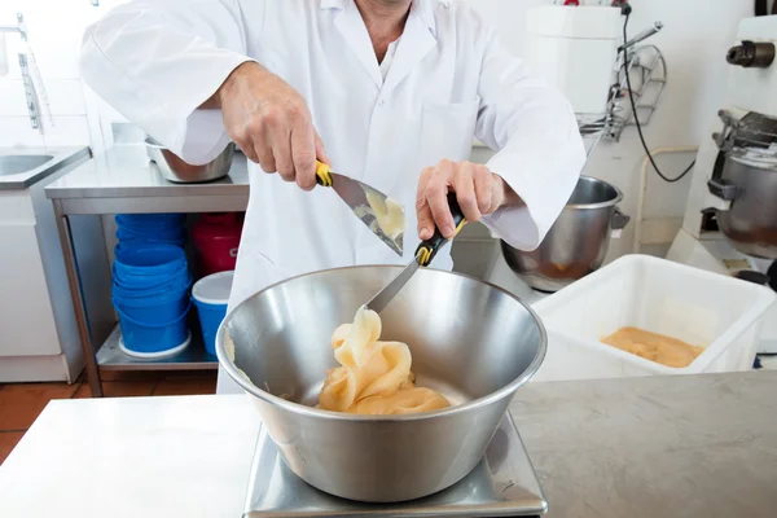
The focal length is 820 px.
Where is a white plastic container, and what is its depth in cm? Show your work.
Location: (654, 312)
Endpoints: (548, 328), (773, 302)
Apparent span = √((773 - 548)² + (328 - 302)²) = 226 px
Physical span ≈ 45.8 cm
Distance from the camera = focal length × physical span / apparent span = 820 × 45.8 / 226 = 166.2 cm
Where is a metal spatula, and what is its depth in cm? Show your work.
Location: (418, 259)
Endpoints: (374, 311), (460, 207)
Apparent span = √((460 - 374)² + (311 - 207)²) = 135 px
Physical span ≈ 16.1 cm
Distance from the camera = focal length × physical span / apparent span = 820 × 16.1 / 135 = 97.8 cm
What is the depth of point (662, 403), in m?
1.022
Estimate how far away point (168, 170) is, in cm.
209.2
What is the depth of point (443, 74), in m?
1.433
